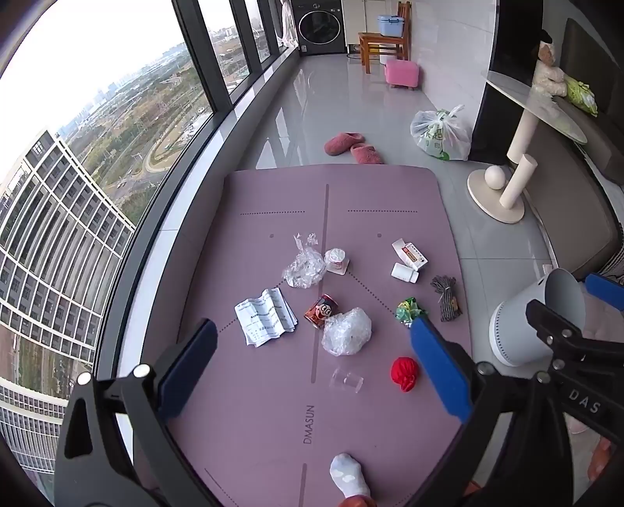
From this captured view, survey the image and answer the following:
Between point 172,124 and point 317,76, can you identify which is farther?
point 317,76

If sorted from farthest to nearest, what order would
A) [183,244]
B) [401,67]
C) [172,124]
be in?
[401,67] > [172,124] > [183,244]

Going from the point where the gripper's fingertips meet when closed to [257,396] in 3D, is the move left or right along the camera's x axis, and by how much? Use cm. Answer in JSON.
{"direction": "left", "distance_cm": 16.5}

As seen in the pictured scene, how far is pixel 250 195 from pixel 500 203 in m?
1.137

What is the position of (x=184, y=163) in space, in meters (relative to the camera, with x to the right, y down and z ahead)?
(-0.587, -0.407, 0.923)

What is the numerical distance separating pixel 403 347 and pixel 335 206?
57.4cm

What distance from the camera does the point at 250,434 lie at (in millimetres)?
539

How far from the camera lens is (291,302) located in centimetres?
74.6

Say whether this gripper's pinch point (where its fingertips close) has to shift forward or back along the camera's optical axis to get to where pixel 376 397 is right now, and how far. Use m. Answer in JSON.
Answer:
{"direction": "forward", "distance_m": 0.436}

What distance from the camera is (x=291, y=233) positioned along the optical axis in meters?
0.883

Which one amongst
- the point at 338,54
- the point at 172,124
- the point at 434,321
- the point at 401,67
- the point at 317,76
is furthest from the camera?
the point at 338,54

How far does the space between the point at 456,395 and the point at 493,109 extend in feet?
4.063

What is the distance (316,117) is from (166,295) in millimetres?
1305

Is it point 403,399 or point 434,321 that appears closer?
point 403,399

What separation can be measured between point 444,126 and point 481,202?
39.7 cm

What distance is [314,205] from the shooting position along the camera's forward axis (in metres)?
0.937

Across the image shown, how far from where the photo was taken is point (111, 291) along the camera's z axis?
60.9 centimetres

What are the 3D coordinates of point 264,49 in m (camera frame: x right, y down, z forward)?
(-0.525, -2.170, 1.827)

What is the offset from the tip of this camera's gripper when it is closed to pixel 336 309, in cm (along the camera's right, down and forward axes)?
(7.0, 13.9, 58.3)

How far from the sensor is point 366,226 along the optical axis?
2.816 feet

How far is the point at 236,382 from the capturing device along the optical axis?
627 mm

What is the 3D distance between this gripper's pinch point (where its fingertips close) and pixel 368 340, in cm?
59.3

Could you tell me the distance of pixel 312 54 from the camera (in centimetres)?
233.0

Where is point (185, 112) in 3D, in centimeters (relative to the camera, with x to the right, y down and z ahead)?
(-67.8, -74.4, 97.0)

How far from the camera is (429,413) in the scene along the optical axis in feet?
1.678

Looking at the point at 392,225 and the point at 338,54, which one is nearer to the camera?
the point at 392,225

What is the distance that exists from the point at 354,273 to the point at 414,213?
0.352m
